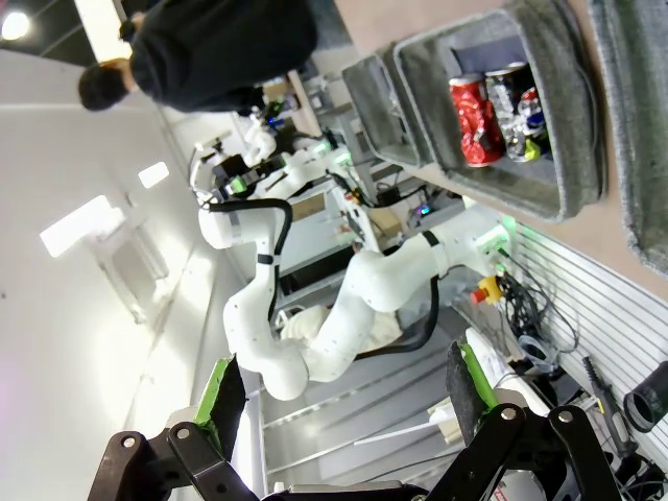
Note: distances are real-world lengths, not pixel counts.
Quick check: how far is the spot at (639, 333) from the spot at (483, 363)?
0.63 metres

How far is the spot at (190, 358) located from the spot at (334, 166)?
1.92 metres

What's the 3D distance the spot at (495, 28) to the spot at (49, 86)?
3.34 metres

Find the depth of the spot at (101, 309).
2.11 metres

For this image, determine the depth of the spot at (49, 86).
2.25 metres

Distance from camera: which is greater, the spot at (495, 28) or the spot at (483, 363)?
the spot at (483, 363)

